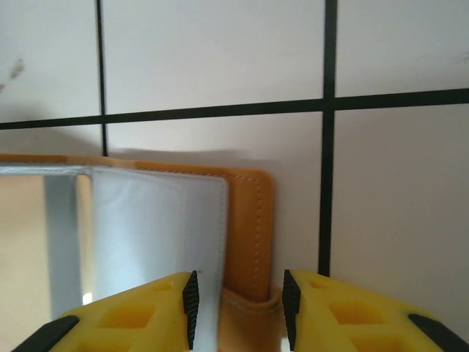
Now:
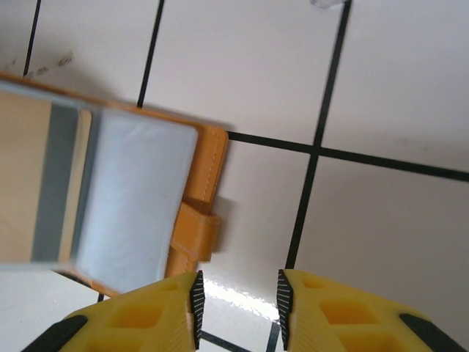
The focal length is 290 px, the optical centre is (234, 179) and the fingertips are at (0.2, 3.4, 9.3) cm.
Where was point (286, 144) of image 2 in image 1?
[288, 105]
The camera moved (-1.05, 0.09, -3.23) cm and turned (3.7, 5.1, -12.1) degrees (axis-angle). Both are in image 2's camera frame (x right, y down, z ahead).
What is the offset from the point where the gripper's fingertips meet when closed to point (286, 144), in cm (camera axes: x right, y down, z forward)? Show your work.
In image 1: (288, 105)
Lens distortion: small
With the camera's turn undone = (288, 105) rotated by (-3.7, -5.1, 12.1) degrees = (273, 135)
Disparity in x = 273 - 286 = -13 px
Pixels from centre = 273 - 234 = 39 px
Depth = (focal length * move right - pixels from centre * move ahead) / disparity = (290 * (-1.05) - 39 * (-3.23)) / (-13) = (-304.5 - (-125.97)) / (-13) = -178.53 / (-13) = 13.7 cm
Right of the camera = (x - centre x) * depth / focal length = (286 - 234) * 13.7 / 290 = 2.5 cm
Down from the camera = (y - centre y) * depth / focal length = (144 - 179) * 13.7 / 290 = -1.7 cm
Offset = (right, down, depth) - fingertips = (2.5, -1.7, 13.7) - (0.2, 3.4, 9.3) = (2.3, -5.1, 4.4) cm
Between the fingers? no
